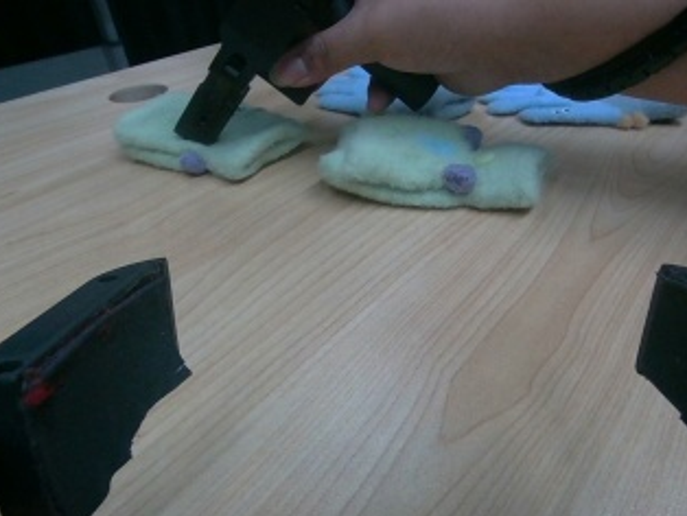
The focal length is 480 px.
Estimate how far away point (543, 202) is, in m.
0.24
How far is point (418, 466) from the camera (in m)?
0.14
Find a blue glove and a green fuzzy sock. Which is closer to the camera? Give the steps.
Blue glove: pixel (528, 101), depth ≈ 33.4 cm
Green fuzzy sock: pixel (405, 160), depth ≈ 23.8 cm
Comparison: 23.8 < 33.4
Answer: green fuzzy sock
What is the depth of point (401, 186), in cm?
23.7
